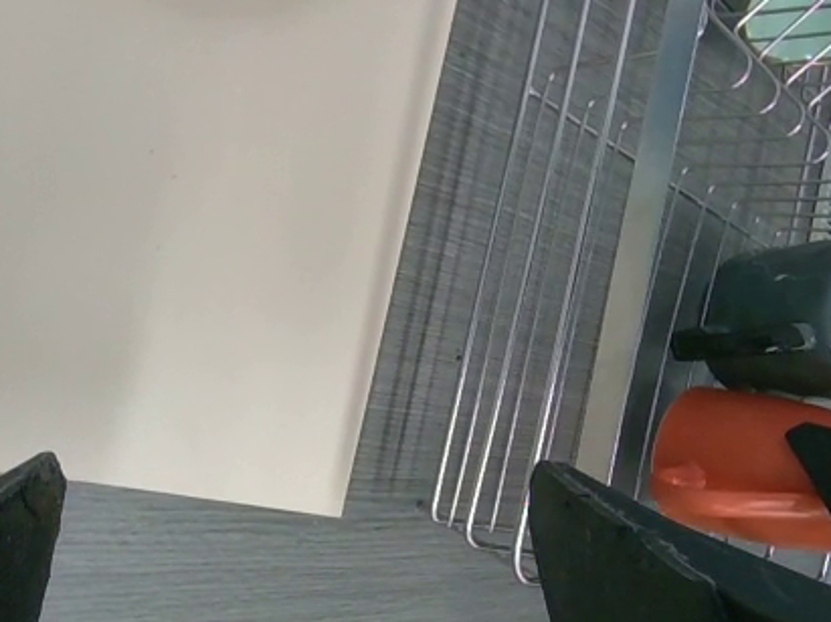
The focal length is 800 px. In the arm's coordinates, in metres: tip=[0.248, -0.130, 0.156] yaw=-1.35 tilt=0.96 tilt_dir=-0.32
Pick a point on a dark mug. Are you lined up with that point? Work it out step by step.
Dark mug: pixel (825, 320)
Going straight down, the gripper lands at: (56, 399)
Gap right in the picture: about 0.342 m
Gap up in the picture: about 0.022 m
Picture right, in the arm's axes = (cos(yaw), sin(yaw)) = (cos(-1.35), sin(-1.35)) = (0.219, -0.976)
Picture up, in the arm's axes = (-sin(yaw), cos(yaw)) = (0.976, 0.219)
Move = gap right * picture right + gap up * picture up = 0.342 * (0.219, -0.976) + 0.022 * (0.976, 0.219) = (0.096, -0.329) m
Goal = tip + move = (0.248, -0.130) + (0.096, -0.329) = (0.344, -0.459) m
Distance to move = sqrt(0.096^2 + (-0.329)^2) = 0.343 m
Lined up (within 0.02 m)? 0.343 >= 0.02, so no
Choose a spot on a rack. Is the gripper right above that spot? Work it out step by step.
Rack: pixel (668, 154)
Going straight down, the gripper lands at: (56, 399)
Gap right in the picture: about 0.171 m
Gap up in the picture: about 0.081 m
Picture right, in the arm's axes = (cos(yaw), sin(yaw)) = (cos(-1.35), sin(-1.35)) = (0.219, -0.976)
Picture up, in the arm's axes = (-sin(yaw), cos(yaw)) = (0.976, 0.219)
Move = gap right * picture right + gap up * picture up = 0.171 * (0.219, -0.976) + 0.081 * (0.976, 0.219) = (0.117, -0.149) m
Goal = tip + move = (0.248, -0.130) + (0.117, -0.149) = (0.365, -0.279) m
Distance to move = sqrt(0.117^2 + (-0.149)^2) = 0.189 m
Lined up (within 0.02 m)? 0.189 >= 0.02, so no
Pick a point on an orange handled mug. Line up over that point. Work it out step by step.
Orange handled mug: pixel (730, 477)
Going straight down, the gripper lands at: (56, 399)
Gap right in the picture: about 0.320 m
Gap up in the picture: about -0.058 m
Picture right, in the arm's axes = (cos(yaw), sin(yaw)) = (cos(-1.35), sin(-1.35)) = (0.219, -0.976)
Picture up, in the arm's axes = (-sin(yaw), cos(yaw)) = (0.976, 0.219)
Move = gap right * picture right + gap up * picture up = 0.320 * (0.219, -0.976) + (-0.058) * (0.976, 0.219) = (0.013, -0.325) m
Goal = tip + move = (0.248, -0.130) + (0.013, -0.325) = (0.261, -0.455) m
Distance to move = sqrt(0.013^2 + (-0.325)^2) = 0.325 m
Lined up already (within 0.02 m)? 0.325 >= 0.02, so no
